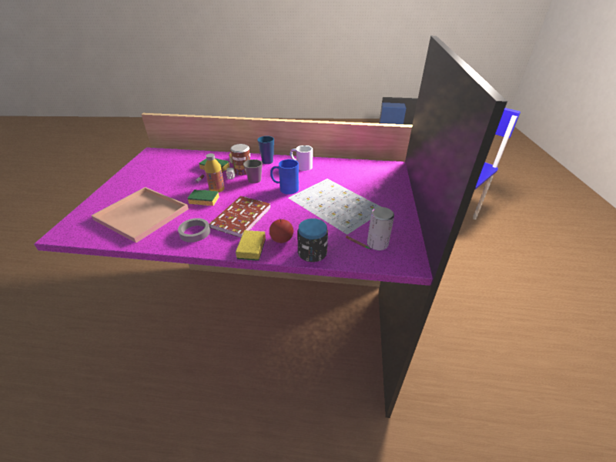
| the sponge at [203, 197] camera depth (m) | 1.20 |
| spatial distance the jar at [312, 239] to the sponge at [203, 197] (m) | 0.50 |
| range to the bottle at [213, 174] (m) | 1.22 |
